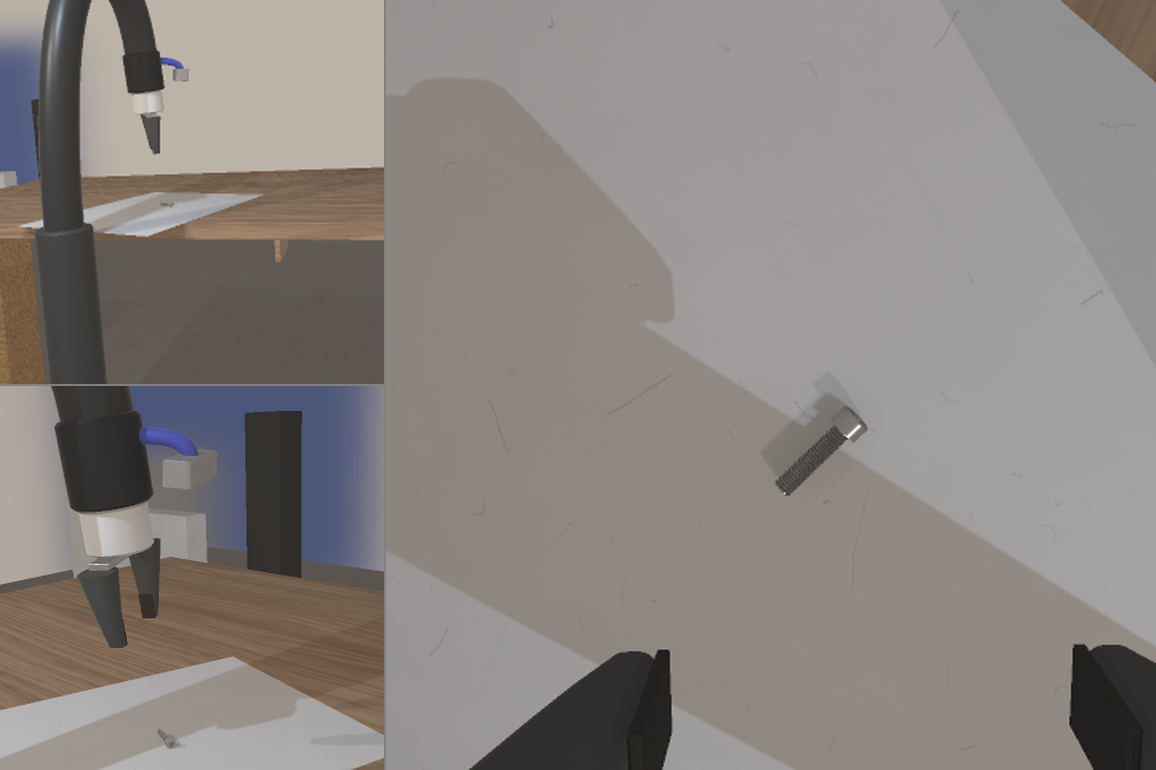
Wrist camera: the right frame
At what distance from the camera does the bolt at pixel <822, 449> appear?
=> 0.24 m
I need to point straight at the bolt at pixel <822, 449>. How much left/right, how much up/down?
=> left: 0.01 m, up: 0.01 m
